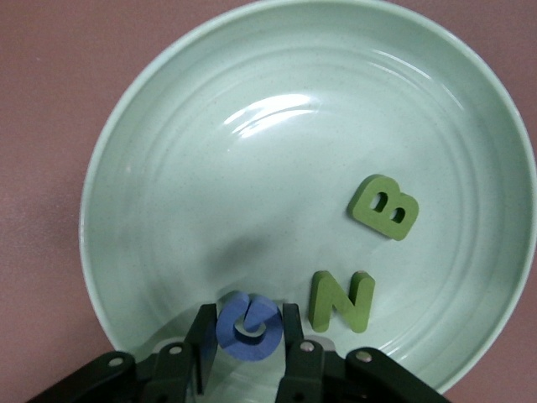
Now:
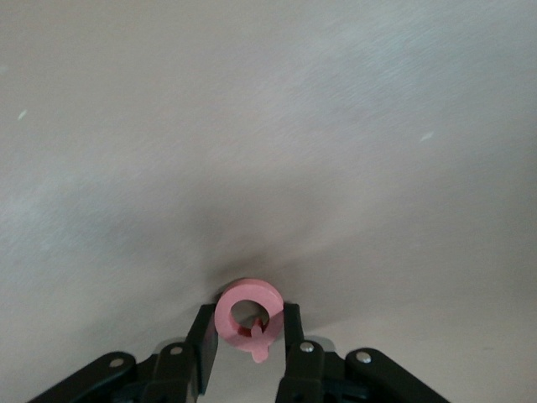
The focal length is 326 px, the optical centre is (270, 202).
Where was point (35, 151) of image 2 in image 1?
out of view
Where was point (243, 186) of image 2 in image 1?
out of view
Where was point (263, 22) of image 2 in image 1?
out of view
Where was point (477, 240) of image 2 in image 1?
[17, 317]
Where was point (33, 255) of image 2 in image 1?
out of view
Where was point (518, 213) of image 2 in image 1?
[52, 287]
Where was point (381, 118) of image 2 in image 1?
out of view
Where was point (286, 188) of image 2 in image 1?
out of view
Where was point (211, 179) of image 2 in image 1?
out of view
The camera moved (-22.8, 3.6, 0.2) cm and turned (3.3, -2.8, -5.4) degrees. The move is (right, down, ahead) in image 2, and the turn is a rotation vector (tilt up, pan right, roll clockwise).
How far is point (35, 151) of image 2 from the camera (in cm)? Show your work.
Match in image 1: out of view, so can't triangulate
Estimated depth ≈ 15.2 cm
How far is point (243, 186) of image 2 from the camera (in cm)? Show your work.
Match in image 1: out of view, so can't triangulate
Estimated depth ≈ 15.6 cm
